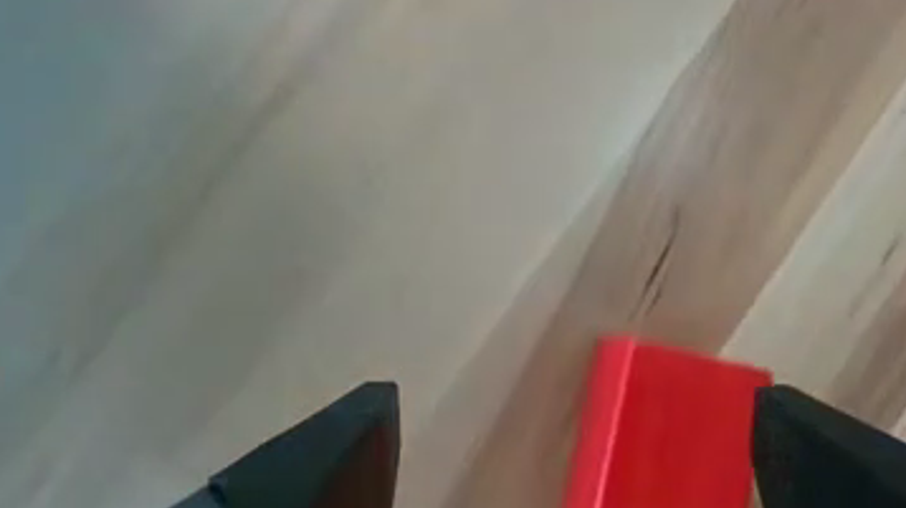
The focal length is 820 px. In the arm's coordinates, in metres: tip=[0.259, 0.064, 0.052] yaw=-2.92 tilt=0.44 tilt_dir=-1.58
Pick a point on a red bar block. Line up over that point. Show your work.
Red bar block: pixel (654, 504)
Where the gripper would land: (533, 398)
Gap right in the picture ≈ 0.020 m
Gap up in the picture ≈ -0.019 m
Picture right, in the arm's axes = (cos(yaw), sin(yaw)) = (cos(-2.92), sin(-2.92)) = (-0.976, -0.220)
Picture up, in the arm's axes = (-sin(yaw), cos(yaw)) = (0.220, -0.976)
Move = gap right × picture right + gap up × picture up = 0.020 × (-0.976, -0.220) + (-0.019) × (0.220, -0.976) = (-0.024, 0.014) m
Goal = tip + move = (0.259, 0.064) + (-0.024, 0.014) = (0.235, 0.078) m
Distance to move = √((-0.024)² + 0.014²) = 0.028 m
Lined up before moving (within 0.02 m)? 0.028 ≥ 0.02, so no
